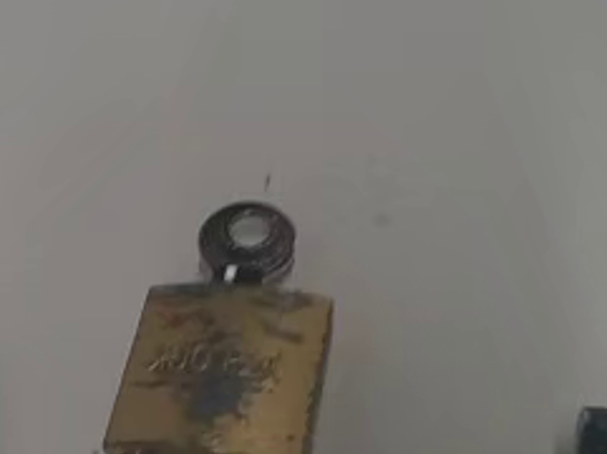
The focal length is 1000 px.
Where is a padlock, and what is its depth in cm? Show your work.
Pixel: (215, 409)
Opposite edges: (119, 391), (310, 439)
Apparent size = √((310 − 119)² + (439 − 391)²) = 197 px
True size ≈ 2.2 cm
Depth = focal length × true size ÷ apparent size = 1000 × 2.2 ÷ 197 = 11.2 cm
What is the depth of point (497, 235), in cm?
12.6
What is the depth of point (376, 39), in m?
0.15
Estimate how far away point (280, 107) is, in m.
0.15
